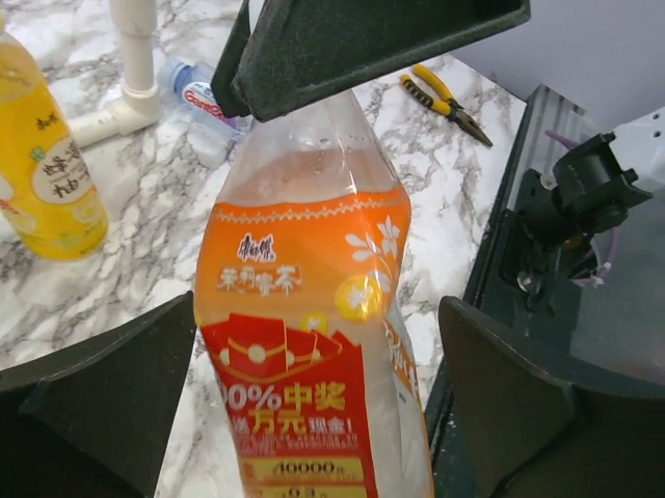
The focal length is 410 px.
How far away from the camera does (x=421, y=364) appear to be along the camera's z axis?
409mm

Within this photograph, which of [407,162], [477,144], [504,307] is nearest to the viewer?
[504,307]

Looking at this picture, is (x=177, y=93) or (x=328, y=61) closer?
(x=328, y=61)

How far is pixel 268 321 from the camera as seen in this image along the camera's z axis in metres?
0.099

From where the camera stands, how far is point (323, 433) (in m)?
0.103

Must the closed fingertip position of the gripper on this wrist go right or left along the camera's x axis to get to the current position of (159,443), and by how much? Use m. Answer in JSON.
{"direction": "left", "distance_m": 0.045}

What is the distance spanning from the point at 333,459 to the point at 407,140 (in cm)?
49.0

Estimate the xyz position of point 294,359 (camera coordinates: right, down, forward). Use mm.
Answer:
(-10, 26, 99)

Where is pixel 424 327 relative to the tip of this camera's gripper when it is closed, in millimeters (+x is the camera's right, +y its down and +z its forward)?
(100, 58, 279)

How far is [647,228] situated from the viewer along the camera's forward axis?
61.2 centimetres

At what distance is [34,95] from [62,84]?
0.247 metres

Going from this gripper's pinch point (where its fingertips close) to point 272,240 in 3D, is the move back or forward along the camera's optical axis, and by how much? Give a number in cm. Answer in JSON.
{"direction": "back", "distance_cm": 4.4}

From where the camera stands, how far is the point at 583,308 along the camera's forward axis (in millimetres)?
505

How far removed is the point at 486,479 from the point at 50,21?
0.585 meters

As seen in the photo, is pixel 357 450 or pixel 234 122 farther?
pixel 234 122

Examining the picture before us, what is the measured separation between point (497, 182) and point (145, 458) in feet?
1.807

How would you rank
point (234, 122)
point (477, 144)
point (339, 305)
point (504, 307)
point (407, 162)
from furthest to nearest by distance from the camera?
point (477, 144) → point (407, 162) → point (504, 307) → point (234, 122) → point (339, 305)

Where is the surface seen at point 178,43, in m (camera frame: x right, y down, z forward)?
(-0.191, -0.256, 0.489)

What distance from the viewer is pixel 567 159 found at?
1.430 ft

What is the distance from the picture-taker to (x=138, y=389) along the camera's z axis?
0.346ft

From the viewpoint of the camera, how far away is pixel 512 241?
1.673 ft

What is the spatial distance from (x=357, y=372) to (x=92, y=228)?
0.312 meters

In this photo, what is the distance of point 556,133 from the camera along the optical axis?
650mm

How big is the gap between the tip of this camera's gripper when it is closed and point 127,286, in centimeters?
26.9

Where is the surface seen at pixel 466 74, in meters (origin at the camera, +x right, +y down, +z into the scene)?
(0.208, -0.288, 0.648)

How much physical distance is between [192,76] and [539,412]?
1.436 ft

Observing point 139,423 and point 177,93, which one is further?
point 177,93
